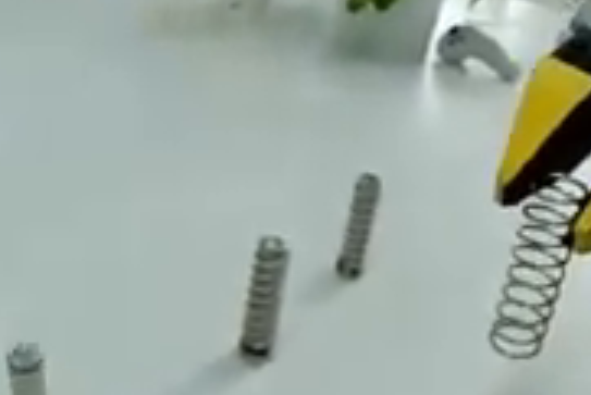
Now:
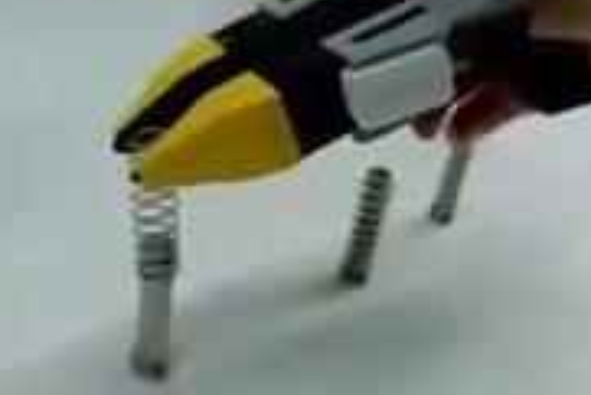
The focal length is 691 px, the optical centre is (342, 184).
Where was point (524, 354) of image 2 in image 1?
out of view
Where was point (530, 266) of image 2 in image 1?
[450, 316]
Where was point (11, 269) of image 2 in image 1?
out of view
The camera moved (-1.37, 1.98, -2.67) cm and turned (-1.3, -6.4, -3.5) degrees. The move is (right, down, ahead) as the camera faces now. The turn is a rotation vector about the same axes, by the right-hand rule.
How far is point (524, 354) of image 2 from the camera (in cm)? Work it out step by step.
In image 1: out of view, so can't triangulate
Depth by eye ≈ 29.9 cm
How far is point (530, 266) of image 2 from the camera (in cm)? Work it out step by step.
In image 1: (450, 316)
Lens distortion: small
With the camera's turn undone = (450, 316) rotated by (1.3, 6.4, 3.5) degrees = (522, 312)
Disparity in y = 312 - 266 = 46 px
Pixels from centre = 312 - 184 = 128 px
Depth = (focal length * move down - pixels from centre * move ahead) / disparity = (691 * 1.98 - 128 * (-2.67)) / 46 = (1368.18 - (-341.76)) / 46 = 1709.94 / 46 = 37.2 cm
